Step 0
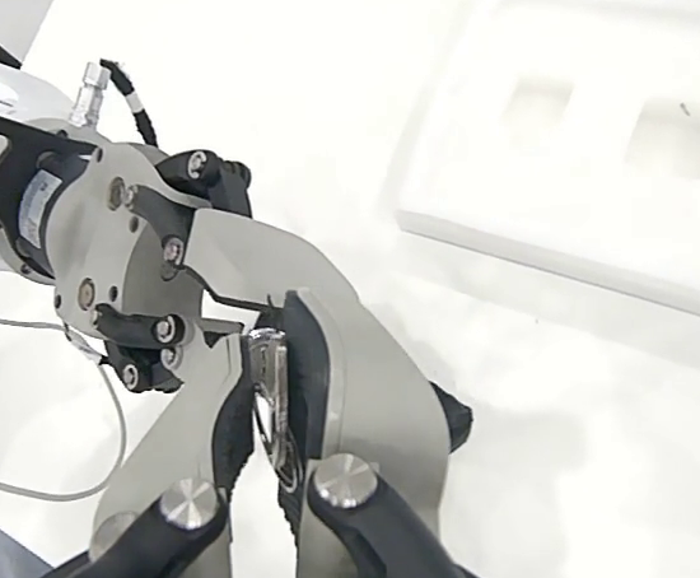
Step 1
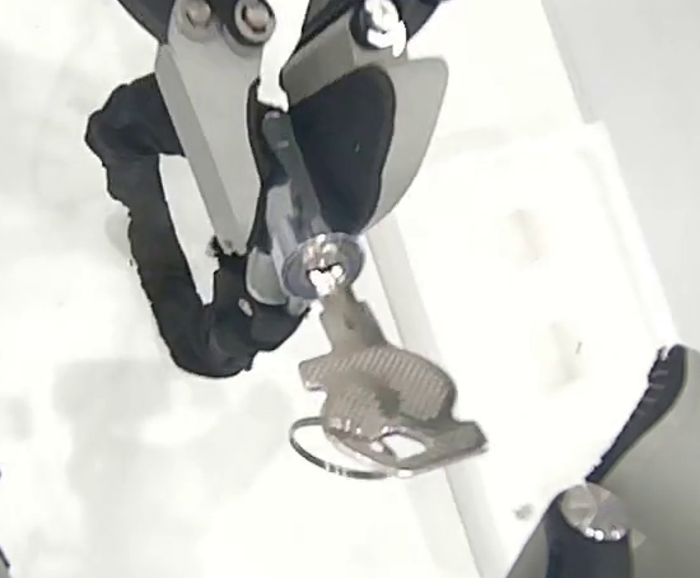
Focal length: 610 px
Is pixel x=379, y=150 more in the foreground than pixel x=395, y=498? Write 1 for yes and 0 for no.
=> 1
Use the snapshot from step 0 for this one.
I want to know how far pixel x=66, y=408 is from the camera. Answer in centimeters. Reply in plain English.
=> Pixel x=66, y=408 is at a depth of 52.4 cm.
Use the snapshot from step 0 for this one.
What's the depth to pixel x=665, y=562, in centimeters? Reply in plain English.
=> From where the picture was taken, pixel x=665, y=562 is about 38.1 cm away.
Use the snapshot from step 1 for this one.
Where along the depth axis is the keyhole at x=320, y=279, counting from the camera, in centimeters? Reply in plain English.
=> The keyhole at x=320, y=279 has a depth from the camera of 14.5 cm.
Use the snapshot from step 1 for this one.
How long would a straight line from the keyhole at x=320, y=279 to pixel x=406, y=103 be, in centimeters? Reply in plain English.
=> In the real scene, the keyhole at x=320, y=279 and pixel x=406, y=103 are separated by 4.4 cm, point to point.
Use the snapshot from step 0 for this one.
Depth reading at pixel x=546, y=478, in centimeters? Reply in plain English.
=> From where the picture was taken, pixel x=546, y=478 is about 41.2 cm away.
